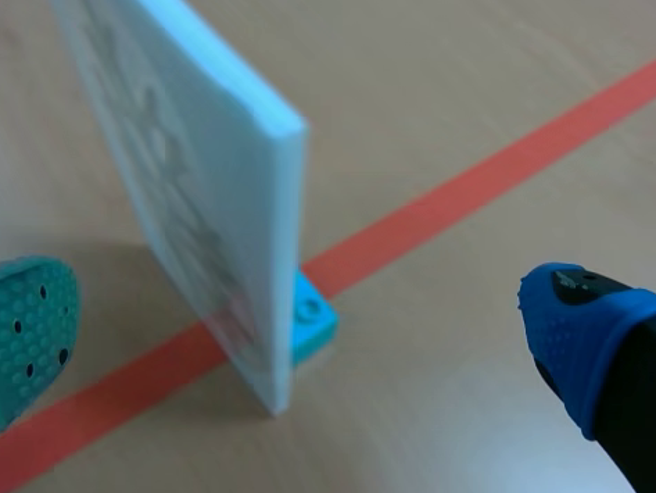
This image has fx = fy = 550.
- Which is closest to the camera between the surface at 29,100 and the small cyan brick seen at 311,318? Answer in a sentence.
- That's the small cyan brick seen at 311,318.
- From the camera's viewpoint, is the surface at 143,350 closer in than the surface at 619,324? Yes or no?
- no
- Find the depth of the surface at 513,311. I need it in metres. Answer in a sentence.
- The surface at 513,311 sits about 0.230 m away.
